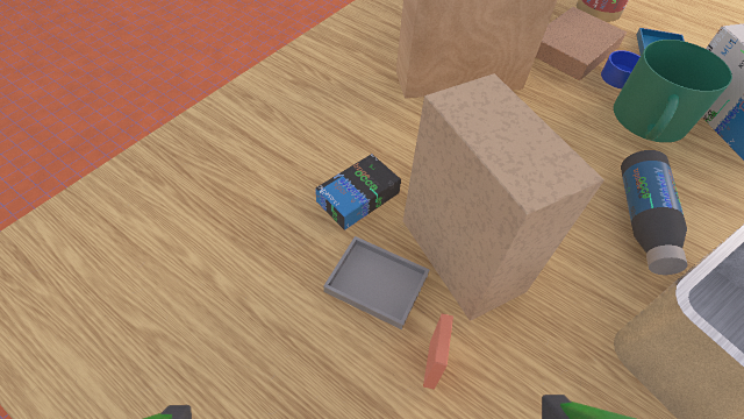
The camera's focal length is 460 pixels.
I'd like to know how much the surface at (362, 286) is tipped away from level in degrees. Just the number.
0
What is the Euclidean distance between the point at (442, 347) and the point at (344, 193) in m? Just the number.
0.18
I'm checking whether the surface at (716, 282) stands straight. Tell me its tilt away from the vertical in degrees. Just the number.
90
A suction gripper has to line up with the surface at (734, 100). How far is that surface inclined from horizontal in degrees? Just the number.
90
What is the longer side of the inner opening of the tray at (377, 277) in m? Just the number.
0.07
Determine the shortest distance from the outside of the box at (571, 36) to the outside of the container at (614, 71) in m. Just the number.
0.01
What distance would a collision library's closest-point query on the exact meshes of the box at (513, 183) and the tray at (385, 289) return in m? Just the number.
0.01
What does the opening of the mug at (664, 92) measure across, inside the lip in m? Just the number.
0.09
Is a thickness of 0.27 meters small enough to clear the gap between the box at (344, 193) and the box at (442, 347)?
Nope.
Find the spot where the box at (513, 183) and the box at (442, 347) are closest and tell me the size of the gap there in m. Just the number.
0.03
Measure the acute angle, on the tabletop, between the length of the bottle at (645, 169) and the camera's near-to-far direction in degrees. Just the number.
7
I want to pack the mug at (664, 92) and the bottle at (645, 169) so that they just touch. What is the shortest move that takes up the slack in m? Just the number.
0.03
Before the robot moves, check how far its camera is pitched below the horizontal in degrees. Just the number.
53
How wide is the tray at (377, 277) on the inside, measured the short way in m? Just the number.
0.05
